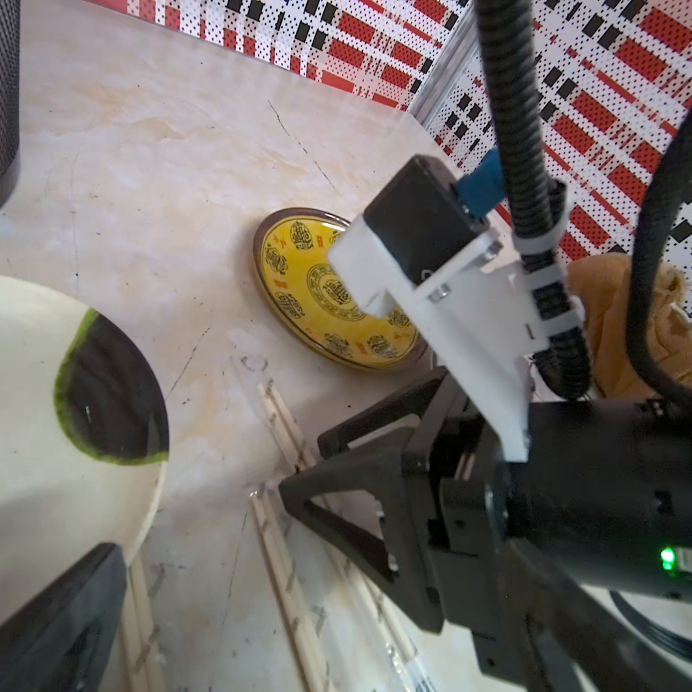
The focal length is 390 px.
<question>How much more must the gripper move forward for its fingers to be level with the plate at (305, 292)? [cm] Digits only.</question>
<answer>20.8</answer>
